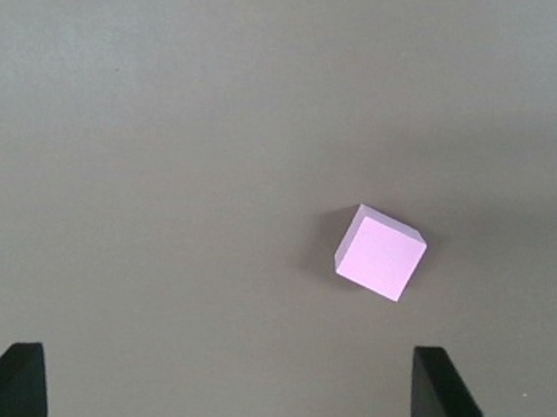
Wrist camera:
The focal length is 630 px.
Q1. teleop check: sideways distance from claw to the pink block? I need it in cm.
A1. 11.1 cm to the right.

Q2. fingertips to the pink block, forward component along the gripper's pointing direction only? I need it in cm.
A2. Approx. 40.1 cm.

